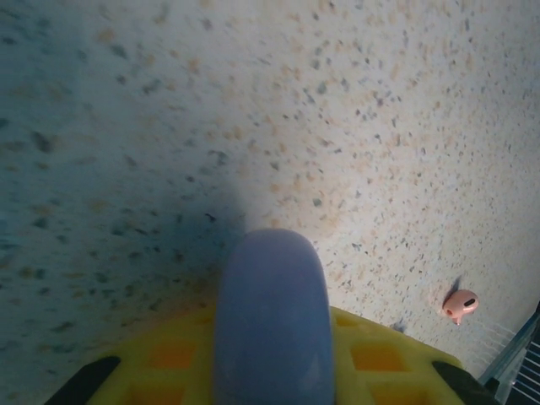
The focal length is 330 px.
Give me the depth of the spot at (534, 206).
29.9 cm

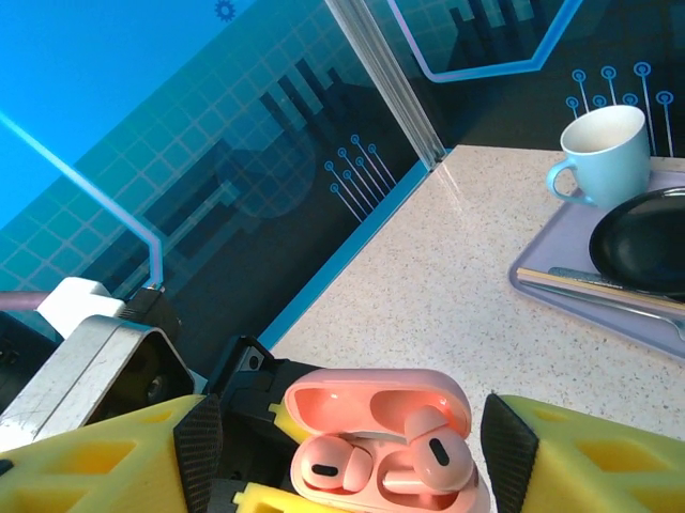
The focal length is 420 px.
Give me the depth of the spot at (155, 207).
64.6 cm

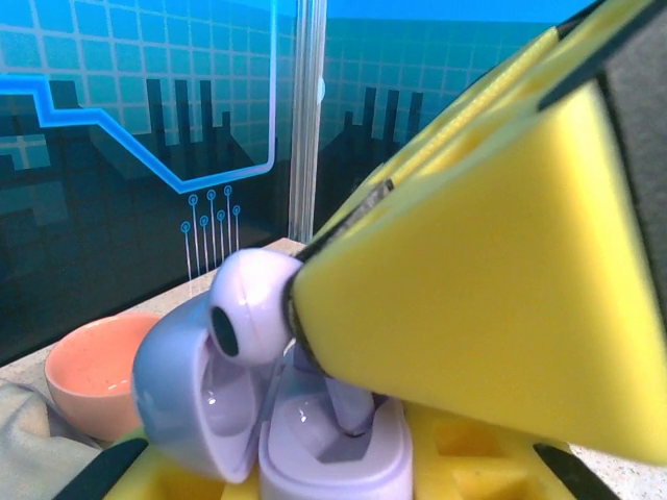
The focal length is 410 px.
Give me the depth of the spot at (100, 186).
48.9 cm

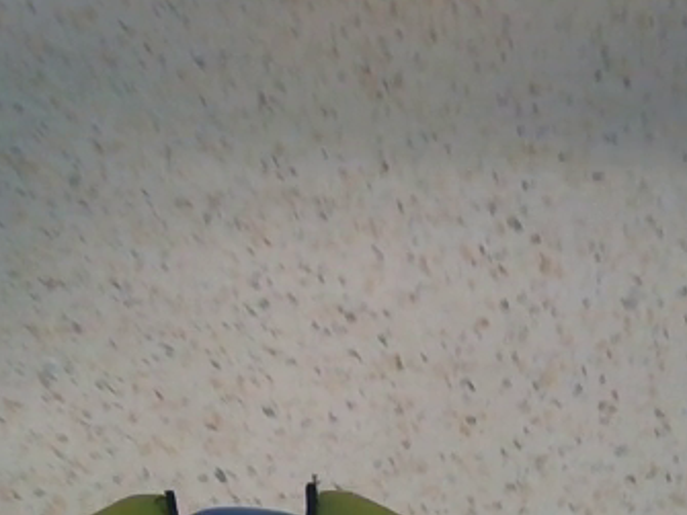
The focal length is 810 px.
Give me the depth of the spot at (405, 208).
26.5 cm

